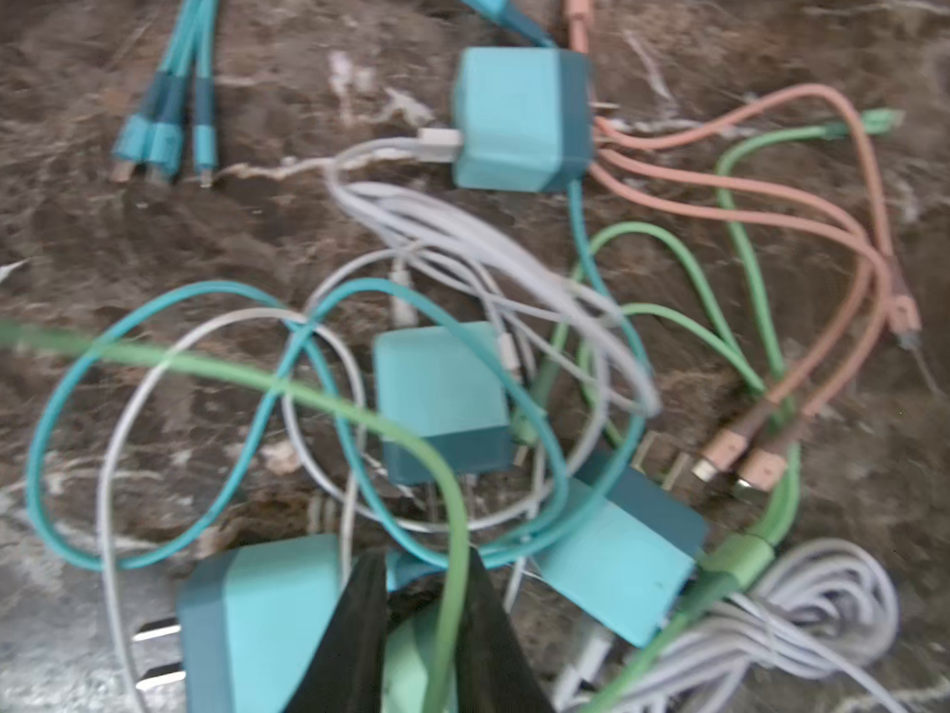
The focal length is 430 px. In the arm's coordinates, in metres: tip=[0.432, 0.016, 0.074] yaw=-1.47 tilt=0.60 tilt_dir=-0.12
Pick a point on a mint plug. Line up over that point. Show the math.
Mint plug: pixel (412, 670)
Spot straight below the gripper: (394, 500)
Error right in the image ≈ 0.003 m
Error up in the image ≈ -0.041 m
Image right, in the arm's axes = (cos(yaw), sin(yaw)) = (cos(-1.47), sin(-1.47)) = (0.101, -0.995)
Image up, in the arm's axes = (-sin(yaw), cos(yaw)) = (0.995, 0.101)
Move = error right * image right + error up * image up = 0.003 * (0.101, -0.995) + (-0.041) * (0.995, 0.101) = (-0.040, -0.007) m
Target = tip + move = (0.432, 0.016) + (-0.040, -0.007) = (0.392, 0.009) m
Length of the move = sqrt((-0.040)^2 + (-0.007)^2) = 0.041 m
Lined up already (within 0.02 m)? 0.041 >= 0.02, so no
